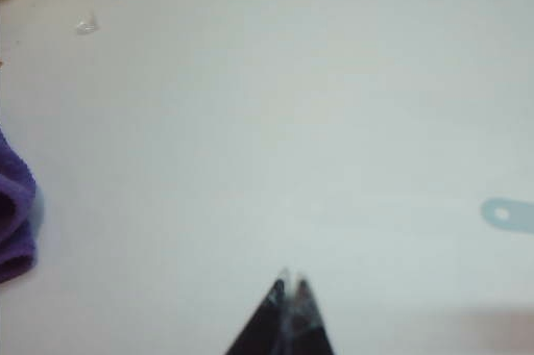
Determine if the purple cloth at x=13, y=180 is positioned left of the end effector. Yes
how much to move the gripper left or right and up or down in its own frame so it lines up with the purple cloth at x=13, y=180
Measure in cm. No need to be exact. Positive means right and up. [-16, -8]
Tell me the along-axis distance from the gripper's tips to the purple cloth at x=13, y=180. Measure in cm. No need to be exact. 13
